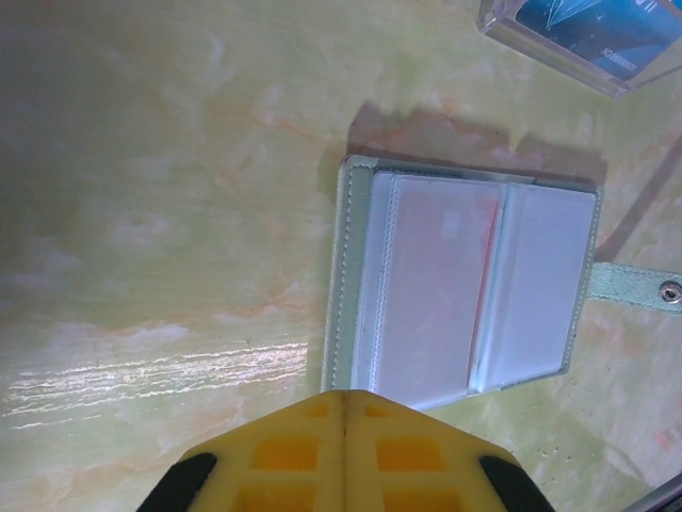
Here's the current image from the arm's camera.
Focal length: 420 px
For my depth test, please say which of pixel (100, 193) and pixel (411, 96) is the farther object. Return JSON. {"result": "pixel (411, 96)"}
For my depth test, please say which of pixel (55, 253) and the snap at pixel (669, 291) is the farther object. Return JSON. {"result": "snap at pixel (669, 291)"}
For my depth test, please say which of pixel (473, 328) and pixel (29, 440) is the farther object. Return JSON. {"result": "pixel (473, 328)"}
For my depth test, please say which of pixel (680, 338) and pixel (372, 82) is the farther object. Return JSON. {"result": "pixel (680, 338)"}
